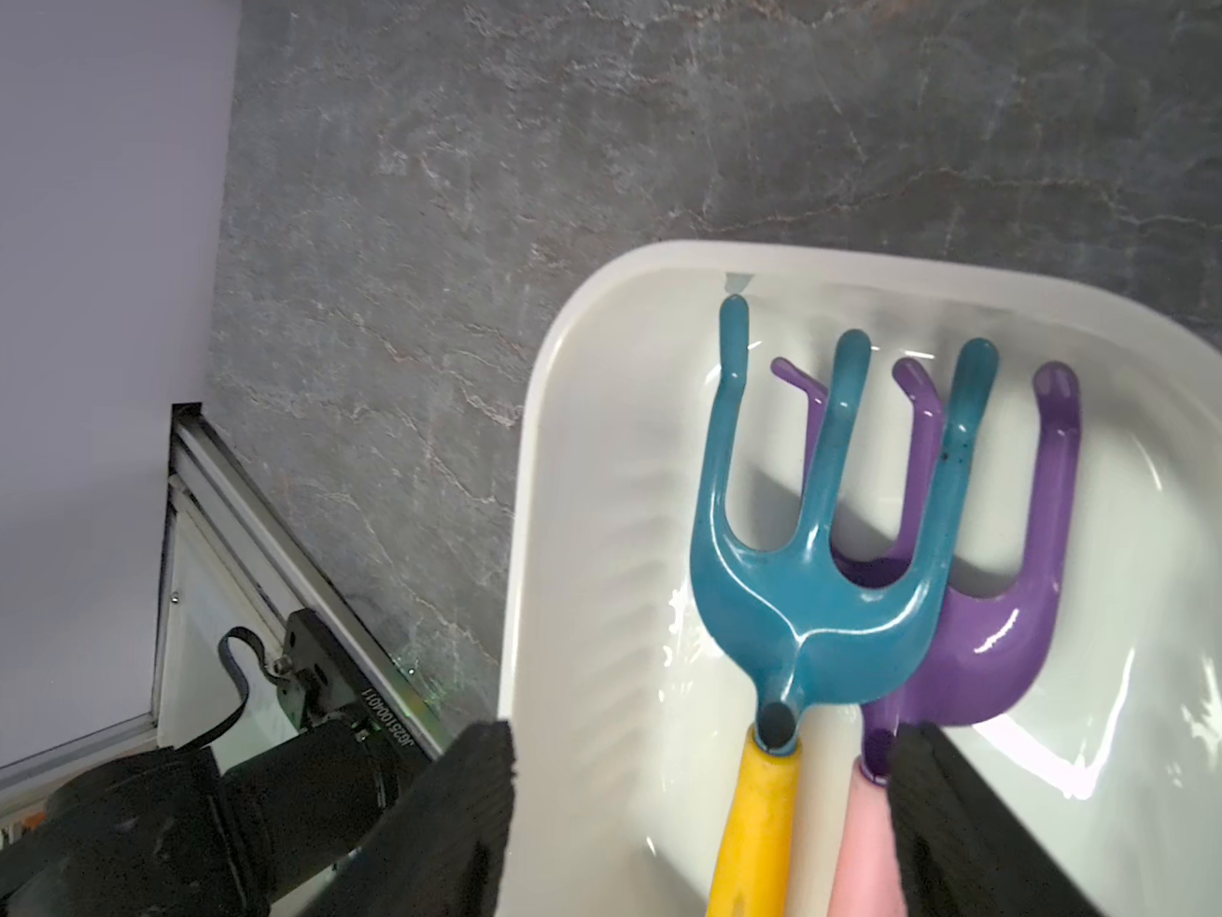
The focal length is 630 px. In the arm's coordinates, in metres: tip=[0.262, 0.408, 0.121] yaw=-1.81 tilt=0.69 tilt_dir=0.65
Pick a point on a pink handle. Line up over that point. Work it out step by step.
Pink handle: at (867, 909)
Going straight down, the gripper lands at: (870, 600)
Offset right in the picture ≈ -0.001 m
Offset up in the picture ≈ -0.081 m
Picture right, in the arm's axes = (cos(yaw), sin(yaw)) = (cos(-1.81), sin(-1.81)) = (-0.237, -0.972)
Picture up, in the arm's axes = (-sin(yaw), cos(yaw)) = (0.972, -0.237)
Move = offset right × picture right + offset up × picture up = -0.001 × (-0.237, -0.972) + (-0.081) × (0.972, -0.237) = (-0.078, 0.020) m
New position = tip + move = (0.262, 0.408) + (-0.078, 0.020) = (0.184, 0.428) m
Distance to move = √((-0.078)² + 0.020²) = 0.081 m
Lined up before the move (within 0.02 m)? 0.081 ≥ 0.02, so no
